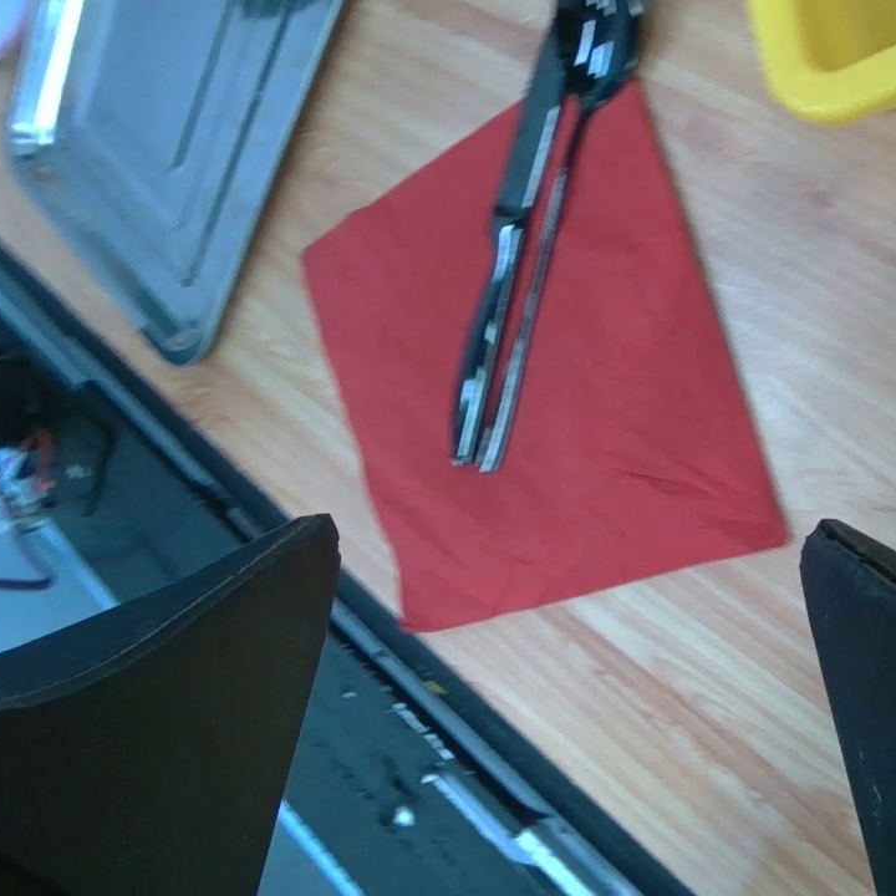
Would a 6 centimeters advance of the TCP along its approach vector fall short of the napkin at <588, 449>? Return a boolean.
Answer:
True
